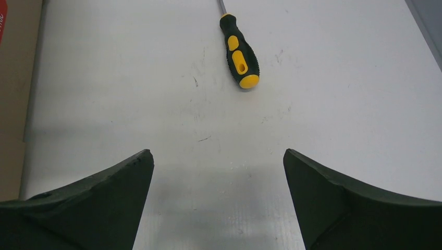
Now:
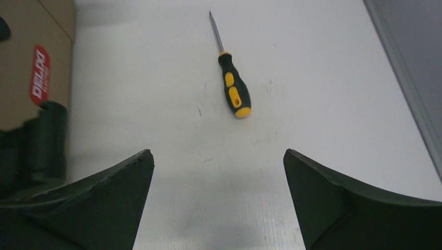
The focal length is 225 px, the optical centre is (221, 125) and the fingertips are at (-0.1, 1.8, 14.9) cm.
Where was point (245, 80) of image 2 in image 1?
[251, 46]
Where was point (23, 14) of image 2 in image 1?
out of view
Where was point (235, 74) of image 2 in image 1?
[240, 37]
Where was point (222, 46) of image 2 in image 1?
[224, 7]
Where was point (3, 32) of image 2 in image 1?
out of view
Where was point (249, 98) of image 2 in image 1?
[257, 64]
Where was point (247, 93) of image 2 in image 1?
[255, 59]
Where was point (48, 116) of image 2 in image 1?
out of view
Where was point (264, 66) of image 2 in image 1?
[274, 33]
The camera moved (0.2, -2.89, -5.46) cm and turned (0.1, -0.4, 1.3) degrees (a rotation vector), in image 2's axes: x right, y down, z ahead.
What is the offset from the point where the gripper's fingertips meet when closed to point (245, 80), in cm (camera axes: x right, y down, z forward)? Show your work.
Match in image 1: (251, 46)
Lens distortion: small
With the camera's turn undone = (251, 46) rotated by (-0.1, 0.4, -1.3) degrees = (251, 46)
Parallax in y = 46 − 80 = -34 px
Pixels from centre = 46 − 125 = -79 px
Depth = (focal length × move down − pixels from centre × move ahead) ÷ parallax = (225 × (-2.89) − (-79) × (-5.46)) ÷ (-34) = (-650.25 − 431.34) ÷ (-34) = -1081.59 ÷ (-34) = 31.8 cm
Right of the camera = (x − centre x) × depth ÷ focal length = (245 − 221) × 31.8 ÷ 225 = 3.4 cm
Down from the camera = (y − centre y) × depth ÷ focal length = (80 − 125) × 31.8 ÷ 225 = -6.4 cm
Offset = (right, down, depth) − fingertips = (3.4, -6.4, 31.8) − (-0.1, 1.8, 14.9) = (3.5, -8.2, 16.9) cm
Between the fingers? no
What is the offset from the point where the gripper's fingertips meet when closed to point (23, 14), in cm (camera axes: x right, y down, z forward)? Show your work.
Match in image 1: out of view, so can't triangulate
Depth by eye ≈ 23.6 cm
Right of the camera ≈ -21.0 cm
Down from the camera ≈ -11.7 cm
Offset = (right, down, depth) − fingertips = (-21.0, -11.7, 23.6) − (-0.1, 1.8, 14.9) = (-20.9, -13.5, 8.7) cm
Between the fingers? no
